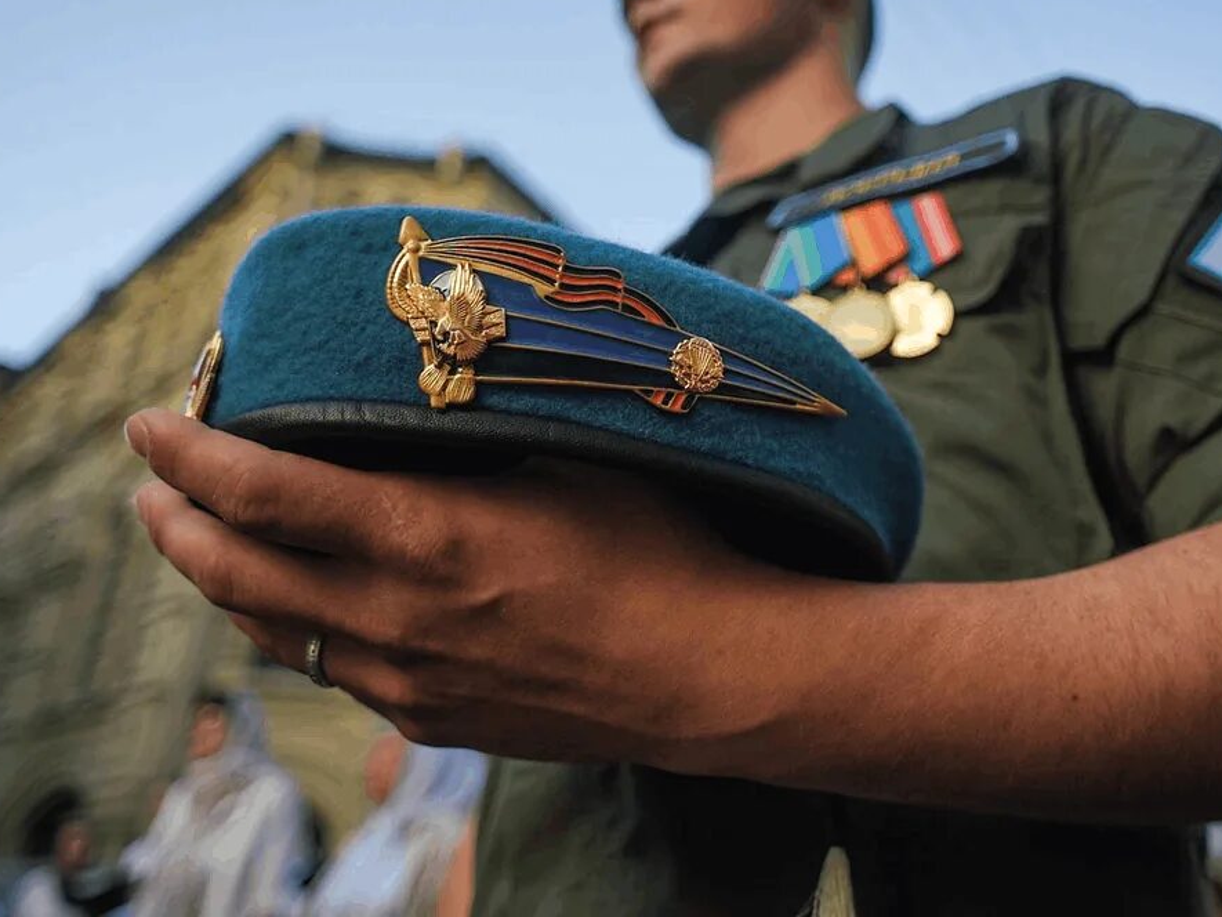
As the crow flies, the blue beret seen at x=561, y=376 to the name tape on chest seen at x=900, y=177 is 318 millimetres.
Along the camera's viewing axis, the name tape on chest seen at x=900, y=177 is 677 millimetres out.
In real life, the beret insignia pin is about 126 millimetres long.
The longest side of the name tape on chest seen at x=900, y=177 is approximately 119 millimetres.
